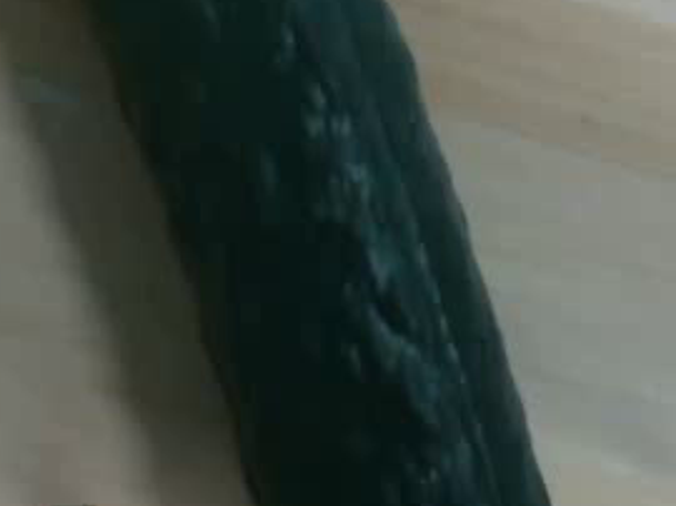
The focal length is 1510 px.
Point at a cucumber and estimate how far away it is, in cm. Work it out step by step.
Position in the image: (264, 68)
Edge pixels: (186, 271), (449, 181)
Span in pixels = √((449 - 186)² + (271 - 181)²) = 278 px
Real span ≈ 3.7 cm
Distance = focal length · real span / span in pixels = 1510 · 3.7 / 278 = 20.1 cm
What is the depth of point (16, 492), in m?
0.220
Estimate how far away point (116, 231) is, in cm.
22.5
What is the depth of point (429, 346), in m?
0.192
